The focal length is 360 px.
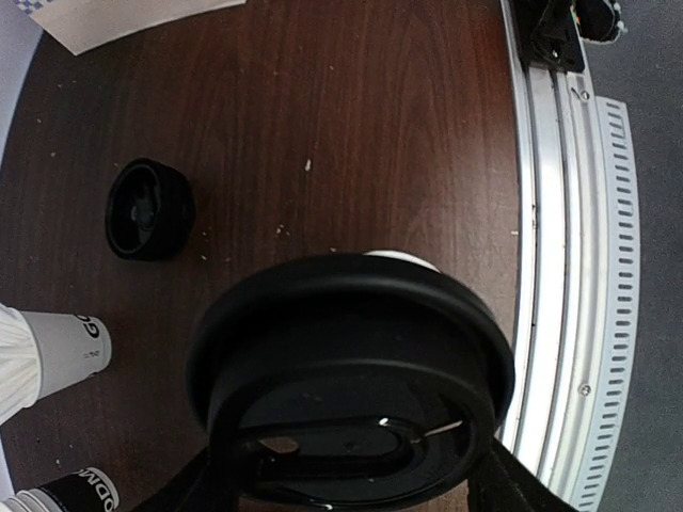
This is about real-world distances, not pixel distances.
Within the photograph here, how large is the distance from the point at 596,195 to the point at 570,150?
0.153 feet

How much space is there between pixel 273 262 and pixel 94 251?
8.53 inches

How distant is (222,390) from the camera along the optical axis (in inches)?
2.63

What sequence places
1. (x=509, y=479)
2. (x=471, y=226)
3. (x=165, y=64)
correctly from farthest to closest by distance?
(x=165, y=64) → (x=471, y=226) → (x=509, y=479)

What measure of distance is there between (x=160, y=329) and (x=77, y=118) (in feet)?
0.981

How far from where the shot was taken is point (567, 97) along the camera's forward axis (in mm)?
275

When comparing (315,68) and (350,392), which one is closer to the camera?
(350,392)

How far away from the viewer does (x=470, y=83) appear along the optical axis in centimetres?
28.7

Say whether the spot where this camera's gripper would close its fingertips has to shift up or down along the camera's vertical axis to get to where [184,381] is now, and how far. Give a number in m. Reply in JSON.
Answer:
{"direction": "down", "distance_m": 0.056}

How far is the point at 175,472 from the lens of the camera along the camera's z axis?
0.304m

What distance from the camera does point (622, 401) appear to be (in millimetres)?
256

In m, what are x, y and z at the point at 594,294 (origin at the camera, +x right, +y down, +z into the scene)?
(0.214, 0.025, 0.265)

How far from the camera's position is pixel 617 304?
26.2 cm

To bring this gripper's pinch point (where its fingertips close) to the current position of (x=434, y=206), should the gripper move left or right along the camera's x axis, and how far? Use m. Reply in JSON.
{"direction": "right", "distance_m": 0.068}

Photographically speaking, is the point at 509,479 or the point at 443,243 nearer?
the point at 509,479

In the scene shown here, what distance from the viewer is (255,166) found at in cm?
30.6

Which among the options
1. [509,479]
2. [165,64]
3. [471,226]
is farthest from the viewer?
[165,64]

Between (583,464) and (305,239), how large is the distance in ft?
1.103

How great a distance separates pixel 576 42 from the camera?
26.7 centimetres

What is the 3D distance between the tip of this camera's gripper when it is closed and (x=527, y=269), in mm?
239

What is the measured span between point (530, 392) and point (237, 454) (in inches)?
10.84

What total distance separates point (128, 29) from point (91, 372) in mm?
411

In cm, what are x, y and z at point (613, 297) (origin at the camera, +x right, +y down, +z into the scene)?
(23.5, 2.7, 26.3)

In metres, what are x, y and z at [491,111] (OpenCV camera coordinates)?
(0.125, -0.138, 0.284)

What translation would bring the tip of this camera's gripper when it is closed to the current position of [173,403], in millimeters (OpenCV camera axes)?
(-175, 82, 213)

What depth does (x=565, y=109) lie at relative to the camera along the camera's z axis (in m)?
0.275

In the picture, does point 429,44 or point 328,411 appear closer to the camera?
point 328,411
